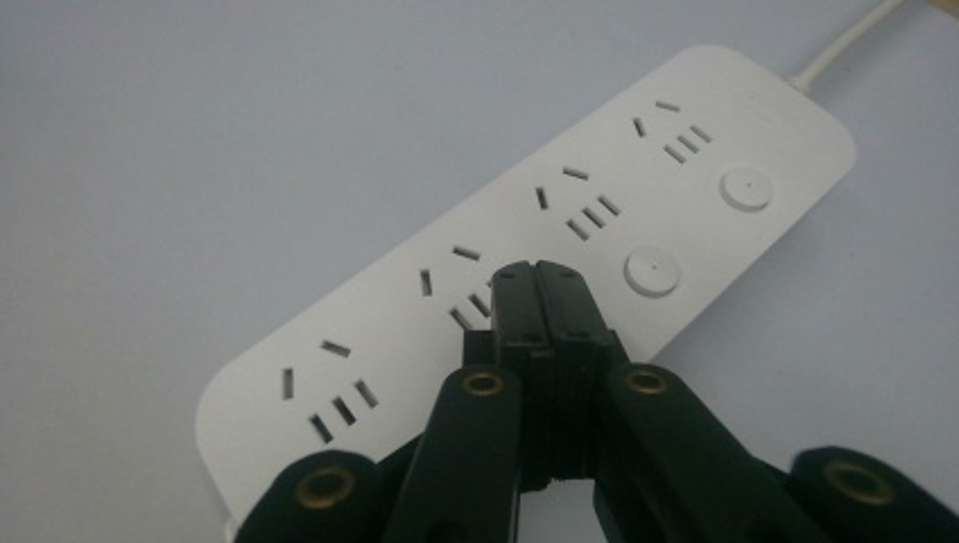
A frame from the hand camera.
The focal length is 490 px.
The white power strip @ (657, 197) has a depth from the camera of 0.143 m.
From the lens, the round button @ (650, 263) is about 0.133 m away.
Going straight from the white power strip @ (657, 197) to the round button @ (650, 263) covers 0.023 m.
